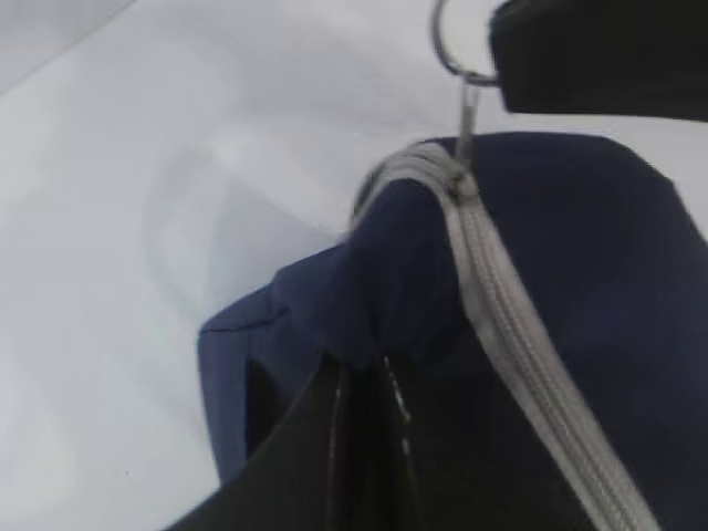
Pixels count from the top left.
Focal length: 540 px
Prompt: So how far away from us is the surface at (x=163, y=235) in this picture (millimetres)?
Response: 362 mm

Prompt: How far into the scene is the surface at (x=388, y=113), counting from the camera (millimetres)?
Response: 401 mm

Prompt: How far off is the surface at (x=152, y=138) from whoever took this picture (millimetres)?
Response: 382 mm

